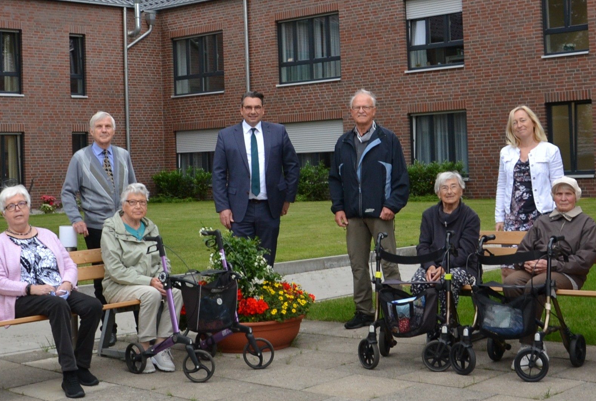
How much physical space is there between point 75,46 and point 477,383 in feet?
82.2

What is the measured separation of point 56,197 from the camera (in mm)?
27725

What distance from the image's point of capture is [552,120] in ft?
77.7

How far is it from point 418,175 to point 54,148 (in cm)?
1166

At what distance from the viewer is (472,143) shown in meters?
24.7

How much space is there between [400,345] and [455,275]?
0.82 m

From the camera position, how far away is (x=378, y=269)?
6.47 m

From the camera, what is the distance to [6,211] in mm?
6130

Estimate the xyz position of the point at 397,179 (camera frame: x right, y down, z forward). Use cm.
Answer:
(90, -19, 779)

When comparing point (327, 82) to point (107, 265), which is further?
point (327, 82)

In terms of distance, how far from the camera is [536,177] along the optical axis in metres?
7.19

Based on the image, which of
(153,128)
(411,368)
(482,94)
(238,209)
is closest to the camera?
(411,368)

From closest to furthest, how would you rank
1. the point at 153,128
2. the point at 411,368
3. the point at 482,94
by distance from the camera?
1. the point at 411,368
2. the point at 482,94
3. the point at 153,128

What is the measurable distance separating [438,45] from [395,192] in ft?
59.6

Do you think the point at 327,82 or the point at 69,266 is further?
the point at 327,82

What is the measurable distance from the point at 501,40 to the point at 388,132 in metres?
17.0

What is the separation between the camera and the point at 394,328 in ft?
20.6

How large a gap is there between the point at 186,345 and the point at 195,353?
97 millimetres

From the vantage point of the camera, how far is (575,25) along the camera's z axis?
75.6ft

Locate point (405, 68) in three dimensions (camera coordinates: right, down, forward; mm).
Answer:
(3150, -3874, 25456)

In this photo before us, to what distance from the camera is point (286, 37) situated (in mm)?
28038

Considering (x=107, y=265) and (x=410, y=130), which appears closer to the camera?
(x=107, y=265)

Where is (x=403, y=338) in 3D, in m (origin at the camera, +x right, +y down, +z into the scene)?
(0.90, 1.18, 7.37)
